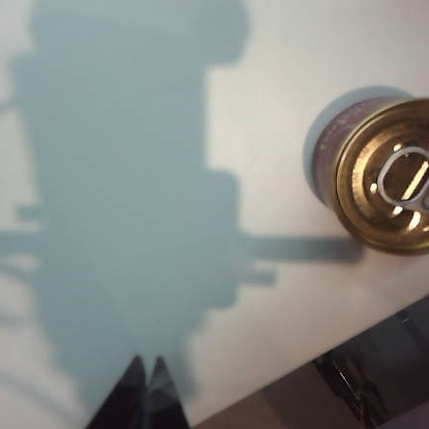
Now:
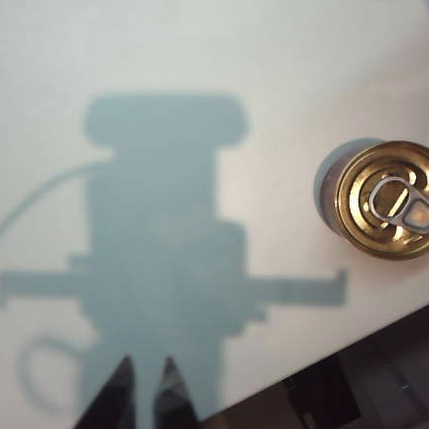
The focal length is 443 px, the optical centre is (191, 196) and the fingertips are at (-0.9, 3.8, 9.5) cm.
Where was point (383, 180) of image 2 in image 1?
[397, 152]
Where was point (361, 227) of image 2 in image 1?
[367, 215]
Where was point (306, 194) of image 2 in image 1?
[294, 163]
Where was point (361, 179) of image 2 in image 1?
[368, 152]
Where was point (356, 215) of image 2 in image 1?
[359, 200]
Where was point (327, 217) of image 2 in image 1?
[323, 198]
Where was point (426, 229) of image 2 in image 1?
out of view
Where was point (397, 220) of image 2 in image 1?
[414, 204]
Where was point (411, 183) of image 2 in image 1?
out of view
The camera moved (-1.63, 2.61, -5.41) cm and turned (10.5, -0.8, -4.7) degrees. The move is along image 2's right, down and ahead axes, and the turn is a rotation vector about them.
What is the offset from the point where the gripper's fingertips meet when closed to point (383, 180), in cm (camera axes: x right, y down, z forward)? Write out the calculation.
Same point in image 1: (397, 152)
Lens distortion: small
Without the rotation = (397, 152) rotated by (-10.5, 0.8, 4.7) degrees = (405, 251)
Shift in y = 251 - 180 = 71 px
Pixels from centre = 251 - 196 = 55 px
Depth = (focal length * move down - pixels from centre * move ahead) / shift = (443 * 2.61 - 55 * (-5.41)) / 71 = (1156.23 - (-297.55)) / 71 = 1453.78 / 71 = 20.5 cm
Right of the camera = (x - centre x) * depth / focal length = (383 - 191) * 20.5 / 443 = 8.9 cm
Down from the camera = (y - centre y) * depth / focal length = (180 - 196) * 20.5 / 443 = -0.7 cm
Offset = (right, down, depth) - fingertips = (8.9, -0.7, 20.5) - (-0.9, 3.8, 9.5) = (9.8, -4.5, 11.0) cm
Between the fingers? no
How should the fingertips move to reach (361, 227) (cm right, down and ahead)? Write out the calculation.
Same point in image 1: (367, 215)
Lens distortion: small
Without the rotation = (367, 215) rotated by (-10.5, 0.8, 4.7) degrees = (374, 314)
Shift in y = 314 - 227 = 87 px
Pixels from centre = 314 - 196 = 118 px
Depth = (focal length * move down - pixels from centre * move ahead) / shift = (443 * 2.61 - 118 * (-5.41)) / 87 = (1156.23 - (-638.38)) / 87 = 1794.61 / 87 = 20.6 cm
Right of the camera = (x - centre x) * depth / focal length = (361 - 191) * 20.6 / 443 = 7.9 cm
Down from the camera = (y - centre y) * depth / focal length = (227 - 196) * 20.6 / 443 = 1.4 cm
Offset = (right, down, depth) - fingertips = (7.9, 1.4, 20.6) - (-0.9, 3.8, 9.5) = (8.8, -2.4, 11.1) cm
Between the fingers? no
